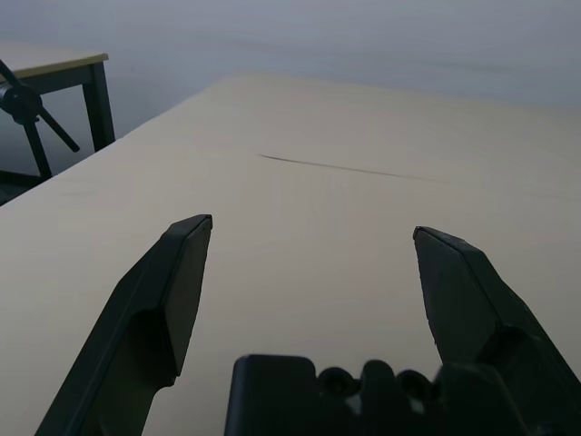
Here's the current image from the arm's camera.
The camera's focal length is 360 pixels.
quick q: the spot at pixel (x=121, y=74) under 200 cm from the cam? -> Yes
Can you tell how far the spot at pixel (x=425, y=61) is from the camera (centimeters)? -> 94.7 cm
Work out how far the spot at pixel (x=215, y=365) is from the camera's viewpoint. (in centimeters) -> 18.0 cm
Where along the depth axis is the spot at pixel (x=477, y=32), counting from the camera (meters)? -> 0.883 m
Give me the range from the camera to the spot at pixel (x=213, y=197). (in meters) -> 0.337 m
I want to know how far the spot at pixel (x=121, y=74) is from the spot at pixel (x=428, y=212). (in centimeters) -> 142.9 cm
